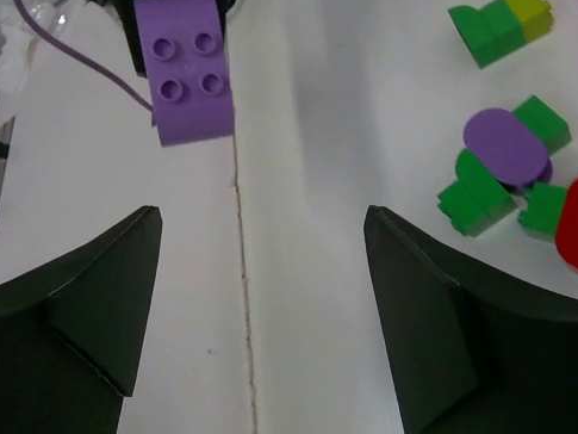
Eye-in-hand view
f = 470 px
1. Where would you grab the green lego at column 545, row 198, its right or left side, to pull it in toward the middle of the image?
left
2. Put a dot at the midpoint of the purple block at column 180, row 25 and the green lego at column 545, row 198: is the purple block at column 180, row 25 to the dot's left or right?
left
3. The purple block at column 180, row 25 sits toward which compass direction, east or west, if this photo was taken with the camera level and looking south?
east
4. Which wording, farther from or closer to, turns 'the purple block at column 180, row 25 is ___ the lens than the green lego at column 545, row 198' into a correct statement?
closer to
